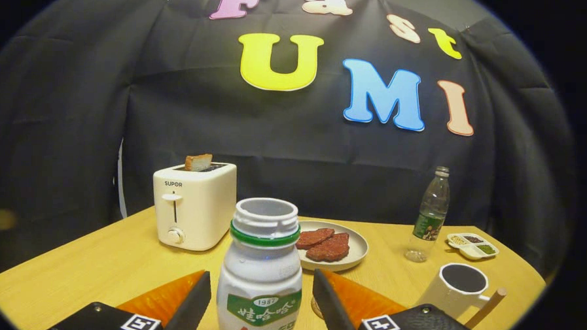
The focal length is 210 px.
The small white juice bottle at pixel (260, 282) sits 0.101 m from the camera.
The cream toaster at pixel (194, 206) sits 0.331 m from the camera.
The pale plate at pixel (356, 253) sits 0.384 m from the camera.
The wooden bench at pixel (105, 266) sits 0.228 m from the camera.
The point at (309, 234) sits 0.449 m from the camera.
